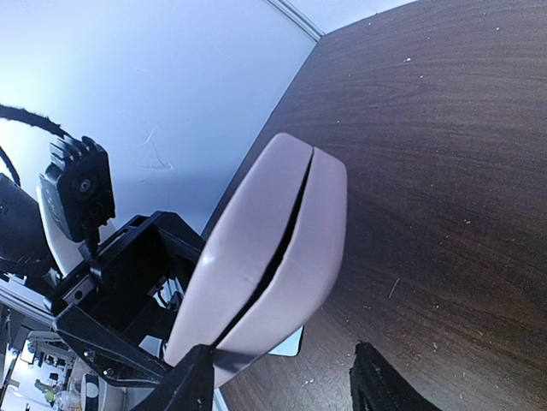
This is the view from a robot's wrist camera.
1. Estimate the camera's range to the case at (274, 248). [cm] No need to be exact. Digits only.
7
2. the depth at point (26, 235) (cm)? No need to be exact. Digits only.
16
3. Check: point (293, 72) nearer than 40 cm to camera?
No
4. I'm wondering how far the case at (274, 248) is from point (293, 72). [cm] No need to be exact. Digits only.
72
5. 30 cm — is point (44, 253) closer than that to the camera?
Yes
